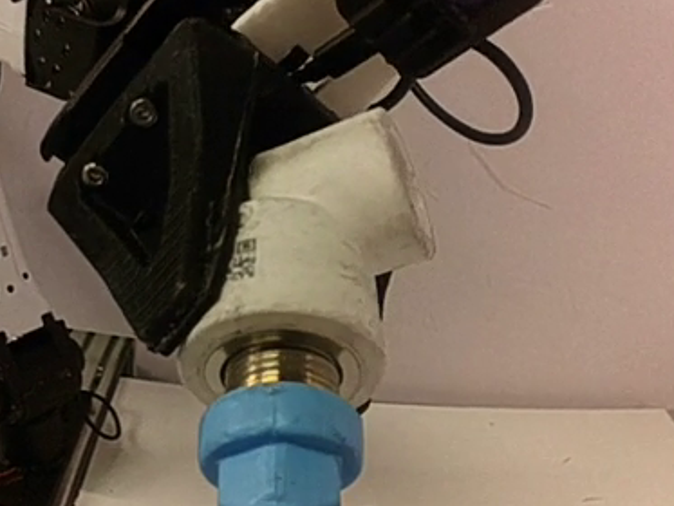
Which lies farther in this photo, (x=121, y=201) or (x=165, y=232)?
(x=121, y=201)

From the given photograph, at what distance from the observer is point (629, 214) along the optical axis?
653 millimetres

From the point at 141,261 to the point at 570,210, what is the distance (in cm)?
60.4

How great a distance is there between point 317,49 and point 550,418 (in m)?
0.671

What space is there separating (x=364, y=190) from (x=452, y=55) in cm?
6.4

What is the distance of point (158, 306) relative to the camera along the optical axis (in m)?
0.104

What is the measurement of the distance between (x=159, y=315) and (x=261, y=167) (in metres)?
0.039

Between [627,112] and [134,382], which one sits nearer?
[627,112]

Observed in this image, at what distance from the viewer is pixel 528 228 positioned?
0.651m

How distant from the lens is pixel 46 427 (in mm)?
481

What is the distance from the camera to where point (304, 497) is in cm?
8.7

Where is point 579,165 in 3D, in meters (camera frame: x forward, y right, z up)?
(0.625, 0.258, 0.091)

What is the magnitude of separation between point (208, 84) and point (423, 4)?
0.058 metres

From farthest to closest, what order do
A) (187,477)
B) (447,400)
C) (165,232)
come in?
(447,400) > (187,477) > (165,232)

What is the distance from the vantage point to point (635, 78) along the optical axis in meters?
0.588

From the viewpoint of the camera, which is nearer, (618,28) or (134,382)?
(618,28)

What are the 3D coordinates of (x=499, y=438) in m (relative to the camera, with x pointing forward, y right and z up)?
(0.677, 0.188, -0.211)

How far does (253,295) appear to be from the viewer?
0.099 metres

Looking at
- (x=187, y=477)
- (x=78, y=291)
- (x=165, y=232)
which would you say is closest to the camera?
(x=165, y=232)

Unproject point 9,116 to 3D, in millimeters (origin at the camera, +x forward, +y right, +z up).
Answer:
(575, -339, 142)

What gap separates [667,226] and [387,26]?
636 mm

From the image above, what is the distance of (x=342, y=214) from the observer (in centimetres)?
11.4

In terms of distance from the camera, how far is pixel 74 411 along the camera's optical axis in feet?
1.837
